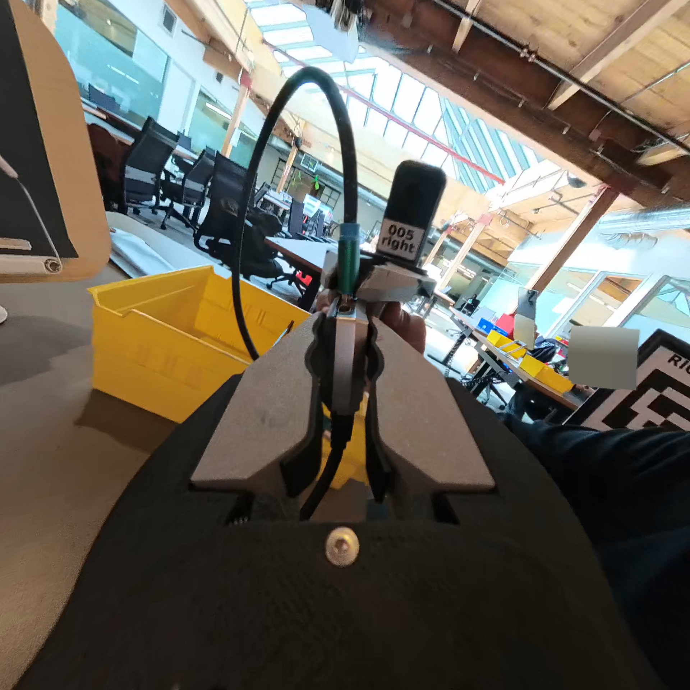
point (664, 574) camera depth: 25.4 centimeters
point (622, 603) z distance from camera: 26.2 centimeters
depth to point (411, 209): 25.6 centimeters
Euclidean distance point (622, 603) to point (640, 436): 18.0 centimeters
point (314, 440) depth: 7.6 centimeters
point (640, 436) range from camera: 34.4 centimeters
